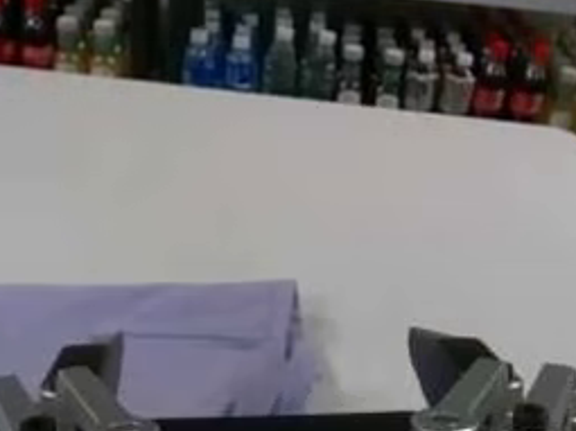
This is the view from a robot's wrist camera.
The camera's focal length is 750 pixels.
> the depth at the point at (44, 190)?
49.5 cm
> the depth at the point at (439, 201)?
54.2 cm
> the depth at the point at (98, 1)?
157.1 cm
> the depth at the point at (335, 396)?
36.8 cm
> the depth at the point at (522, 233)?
51.9 cm
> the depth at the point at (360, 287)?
44.5 cm
